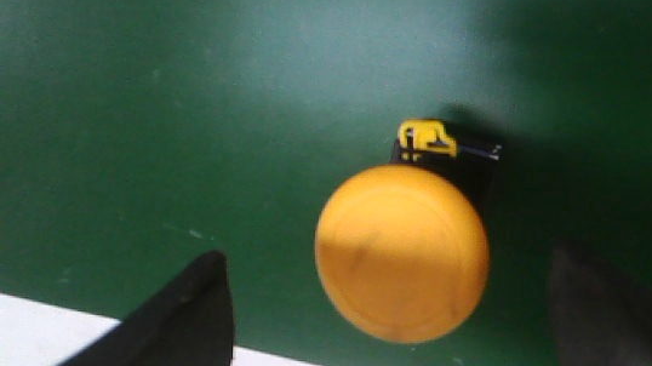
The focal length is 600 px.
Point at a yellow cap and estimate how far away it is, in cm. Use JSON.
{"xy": [402, 258], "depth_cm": 12.8}
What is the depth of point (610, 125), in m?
0.181
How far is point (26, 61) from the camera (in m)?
0.236
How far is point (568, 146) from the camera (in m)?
0.185
